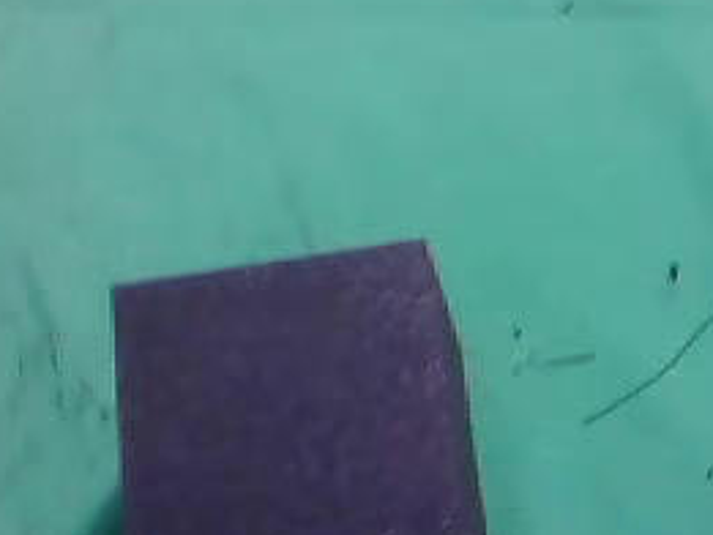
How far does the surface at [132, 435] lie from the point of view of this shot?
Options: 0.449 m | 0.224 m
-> 0.224 m
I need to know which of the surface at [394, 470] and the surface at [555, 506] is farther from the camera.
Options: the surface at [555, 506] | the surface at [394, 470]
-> the surface at [555, 506]
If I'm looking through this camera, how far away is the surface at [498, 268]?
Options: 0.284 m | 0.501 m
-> 0.284 m
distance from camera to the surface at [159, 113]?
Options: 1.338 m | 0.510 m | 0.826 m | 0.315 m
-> 0.315 m
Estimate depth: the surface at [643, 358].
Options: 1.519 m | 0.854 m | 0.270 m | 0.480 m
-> 0.270 m
